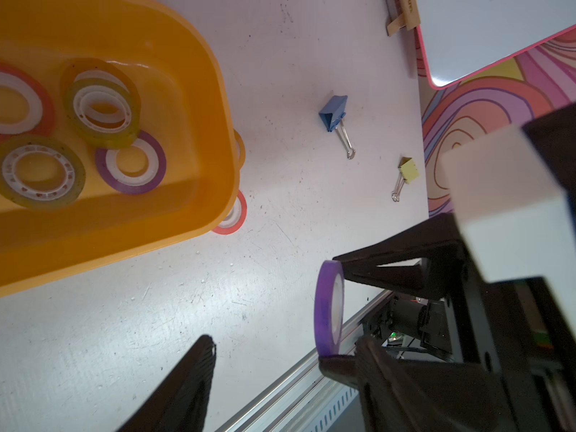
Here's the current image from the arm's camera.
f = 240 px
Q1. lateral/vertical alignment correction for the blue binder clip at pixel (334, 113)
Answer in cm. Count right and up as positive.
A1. (7.7, 4.8)

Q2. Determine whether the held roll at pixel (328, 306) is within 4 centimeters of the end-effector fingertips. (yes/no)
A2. no

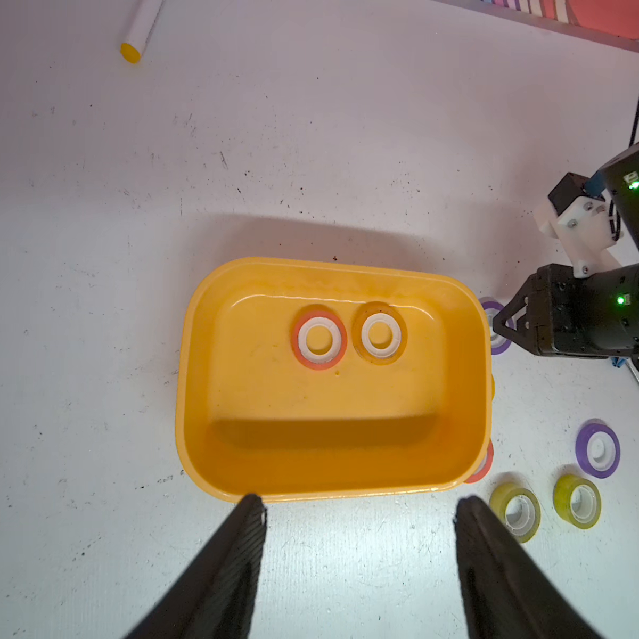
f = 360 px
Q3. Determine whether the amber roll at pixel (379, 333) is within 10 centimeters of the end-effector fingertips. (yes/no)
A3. no

